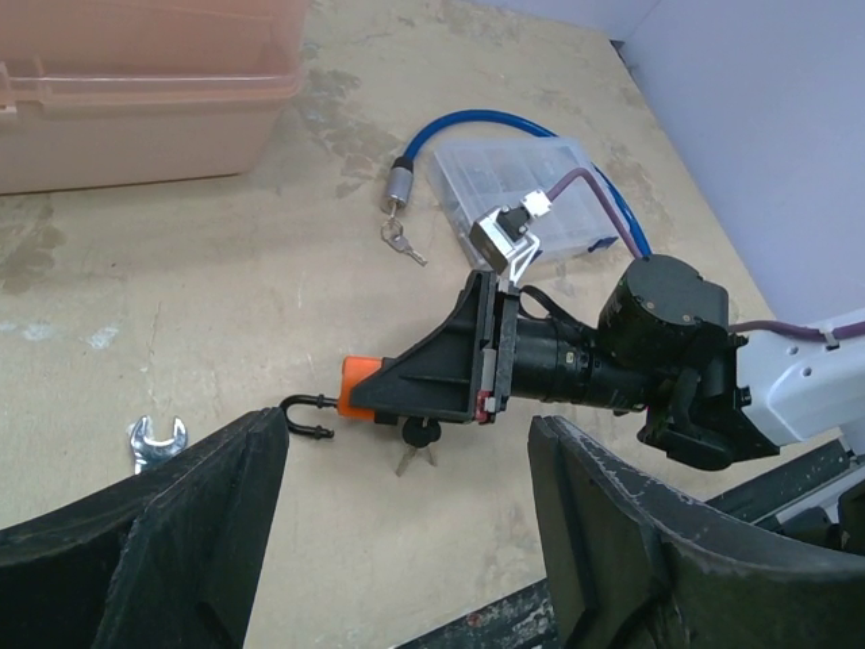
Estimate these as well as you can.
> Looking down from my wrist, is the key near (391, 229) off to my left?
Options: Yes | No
Yes
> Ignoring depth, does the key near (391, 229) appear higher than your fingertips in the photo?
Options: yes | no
yes
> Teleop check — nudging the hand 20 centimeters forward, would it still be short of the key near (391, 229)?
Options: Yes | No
Yes
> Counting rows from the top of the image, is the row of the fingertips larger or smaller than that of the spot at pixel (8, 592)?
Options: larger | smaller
smaller
